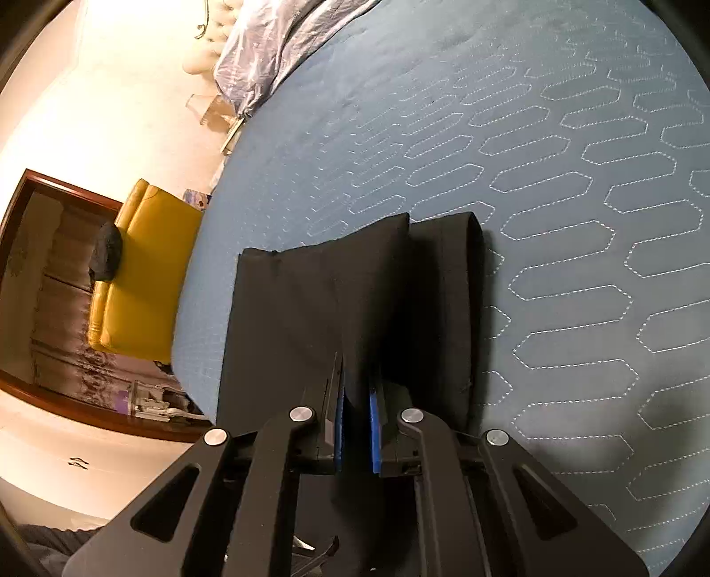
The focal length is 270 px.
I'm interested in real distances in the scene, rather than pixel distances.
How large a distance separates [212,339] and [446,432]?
539 millimetres

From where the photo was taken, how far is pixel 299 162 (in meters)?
0.40

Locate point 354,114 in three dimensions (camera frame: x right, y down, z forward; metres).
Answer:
(-0.003, -0.248, 0.321)

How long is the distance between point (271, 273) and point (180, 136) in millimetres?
2358

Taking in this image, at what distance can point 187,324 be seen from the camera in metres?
0.80

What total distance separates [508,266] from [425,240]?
0.164 ft

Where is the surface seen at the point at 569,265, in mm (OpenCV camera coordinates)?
(109, -15, 109)

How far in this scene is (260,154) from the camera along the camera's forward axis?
26.44 inches

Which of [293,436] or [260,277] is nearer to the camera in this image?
[293,436]

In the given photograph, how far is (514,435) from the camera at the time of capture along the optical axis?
0.11 metres

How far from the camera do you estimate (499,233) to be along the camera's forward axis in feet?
0.47

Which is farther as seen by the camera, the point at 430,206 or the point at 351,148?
the point at 351,148

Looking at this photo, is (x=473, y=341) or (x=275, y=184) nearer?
(x=473, y=341)

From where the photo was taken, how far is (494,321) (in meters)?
0.14

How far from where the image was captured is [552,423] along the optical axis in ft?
0.31

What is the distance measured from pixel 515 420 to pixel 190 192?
209.5 cm

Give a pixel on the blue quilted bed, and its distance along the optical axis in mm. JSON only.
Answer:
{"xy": [555, 187], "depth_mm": 121}

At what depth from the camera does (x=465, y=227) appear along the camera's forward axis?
13.8 centimetres
